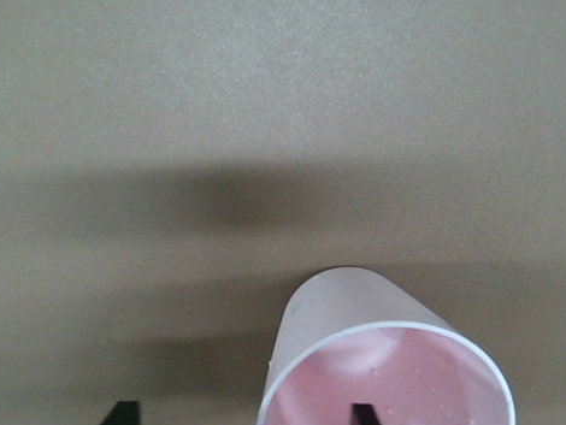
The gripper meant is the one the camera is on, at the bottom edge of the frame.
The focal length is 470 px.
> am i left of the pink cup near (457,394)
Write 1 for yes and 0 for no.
1
